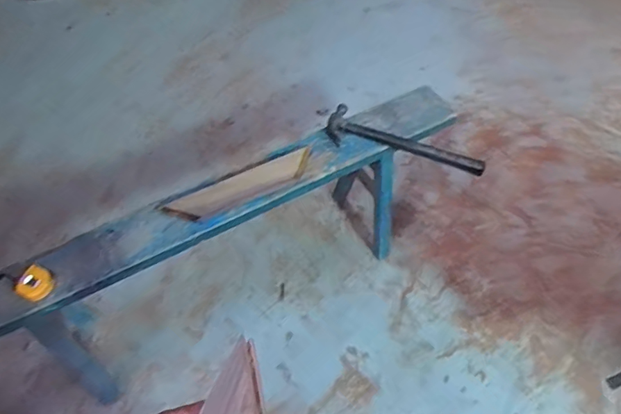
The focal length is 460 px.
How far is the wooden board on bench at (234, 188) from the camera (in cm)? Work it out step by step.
Edge pixels: (167, 214), (310, 153)
Actual size ≈ 38.1 cm
Size in pixels = √((310 - 167)² + (214 - 153)²) = 155 px
Depth = focal length · actual size / size in pixels = 460 · 38.1 / 155 = 113.1 cm
